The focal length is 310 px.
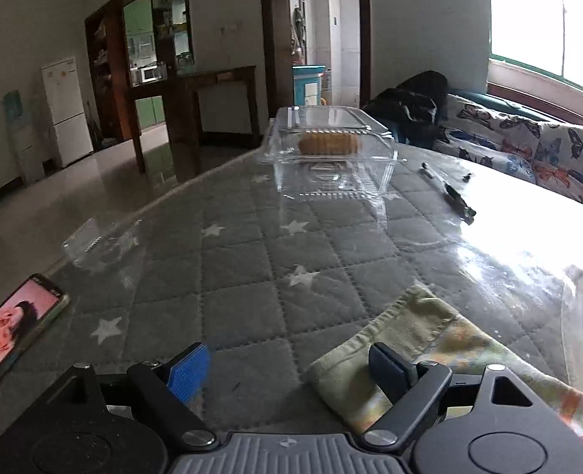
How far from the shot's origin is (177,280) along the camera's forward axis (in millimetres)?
224

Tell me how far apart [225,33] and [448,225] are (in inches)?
108.15

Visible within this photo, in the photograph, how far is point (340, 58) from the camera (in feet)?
12.66

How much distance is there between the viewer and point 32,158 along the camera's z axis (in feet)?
9.88

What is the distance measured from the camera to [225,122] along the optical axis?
2.69 m

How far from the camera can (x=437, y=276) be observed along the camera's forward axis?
0.22m

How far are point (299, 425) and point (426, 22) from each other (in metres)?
2.17

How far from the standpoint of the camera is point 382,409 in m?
0.13

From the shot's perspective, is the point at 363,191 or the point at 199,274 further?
the point at 363,191

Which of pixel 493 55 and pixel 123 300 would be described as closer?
pixel 123 300

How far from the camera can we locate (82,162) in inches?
133.34

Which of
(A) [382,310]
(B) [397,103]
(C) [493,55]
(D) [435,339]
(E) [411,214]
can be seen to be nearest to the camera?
(D) [435,339]

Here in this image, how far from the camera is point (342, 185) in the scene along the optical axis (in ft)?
1.08

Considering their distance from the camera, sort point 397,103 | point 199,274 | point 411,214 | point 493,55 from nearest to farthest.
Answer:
point 199,274 < point 411,214 < point 397,103 < point 493,55

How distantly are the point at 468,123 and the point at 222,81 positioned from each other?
177.2 centimetres

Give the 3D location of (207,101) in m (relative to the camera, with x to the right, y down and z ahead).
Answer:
(-0.771, -1.290, 2.669)

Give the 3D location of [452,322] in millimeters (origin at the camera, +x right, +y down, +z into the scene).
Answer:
(97, 49, 166)

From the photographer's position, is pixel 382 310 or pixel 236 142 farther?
pixel 236 142

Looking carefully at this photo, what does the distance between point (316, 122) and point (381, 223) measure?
14.1 cm

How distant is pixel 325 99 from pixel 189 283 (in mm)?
4164

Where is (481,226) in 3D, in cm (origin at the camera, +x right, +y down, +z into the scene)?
(19.8, -1.6, 28.4)

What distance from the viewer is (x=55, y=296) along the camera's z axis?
0.690 feet

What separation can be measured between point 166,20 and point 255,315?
3.67 metres
